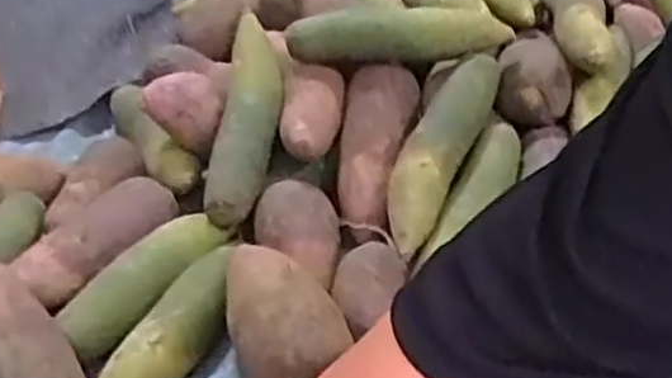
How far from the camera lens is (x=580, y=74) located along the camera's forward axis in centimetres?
88.3

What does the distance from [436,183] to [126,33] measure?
607mm

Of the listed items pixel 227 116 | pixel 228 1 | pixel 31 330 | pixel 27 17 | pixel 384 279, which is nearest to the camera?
pixel 31 330

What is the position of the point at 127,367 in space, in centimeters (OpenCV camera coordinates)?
(-15.3, 13.1, 65.2)

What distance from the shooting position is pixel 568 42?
85.8 cm

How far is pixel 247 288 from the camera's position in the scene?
65.8 centimetres

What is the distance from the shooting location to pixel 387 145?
819 mm

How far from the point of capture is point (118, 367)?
0.65 metres

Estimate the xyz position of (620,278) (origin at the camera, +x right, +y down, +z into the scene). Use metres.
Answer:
(0.082, 0.026, 0.250)

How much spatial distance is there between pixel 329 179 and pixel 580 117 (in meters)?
0.27

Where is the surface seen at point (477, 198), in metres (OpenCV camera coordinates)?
(0.128, 0.009, 0.794)

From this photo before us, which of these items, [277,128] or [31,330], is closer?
[31,330]

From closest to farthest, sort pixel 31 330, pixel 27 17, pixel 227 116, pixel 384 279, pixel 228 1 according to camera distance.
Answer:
pixel 31 330, pixel 384 279, pixel 227 116, pixel 228 1, pixel 27 17

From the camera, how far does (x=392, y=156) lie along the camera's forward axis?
822mm

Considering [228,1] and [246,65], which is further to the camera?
[228,1]

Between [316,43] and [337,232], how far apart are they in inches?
7.94

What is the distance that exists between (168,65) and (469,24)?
1.051ft

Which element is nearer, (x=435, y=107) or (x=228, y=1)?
(x=435, y=107)

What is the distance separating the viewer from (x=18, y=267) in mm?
720

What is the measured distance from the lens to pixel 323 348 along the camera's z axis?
62.7cm

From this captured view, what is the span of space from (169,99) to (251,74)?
81 mm

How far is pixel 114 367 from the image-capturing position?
64.9 cm

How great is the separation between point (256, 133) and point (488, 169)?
0.22 metres
